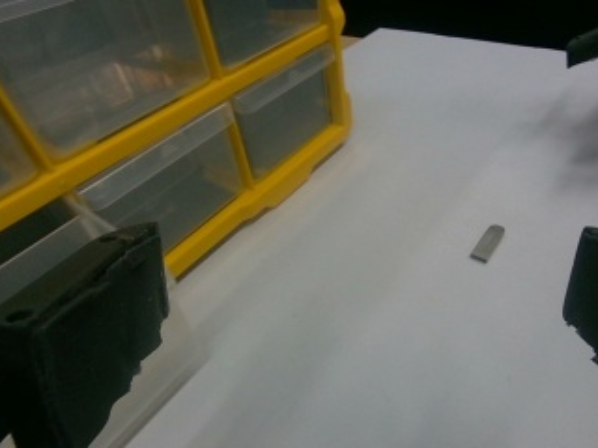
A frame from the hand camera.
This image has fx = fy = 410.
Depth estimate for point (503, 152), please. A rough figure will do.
37 cm

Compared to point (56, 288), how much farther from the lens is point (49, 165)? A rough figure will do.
15 cm

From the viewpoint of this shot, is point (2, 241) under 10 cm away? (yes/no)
no

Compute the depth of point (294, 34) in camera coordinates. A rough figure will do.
33 cm

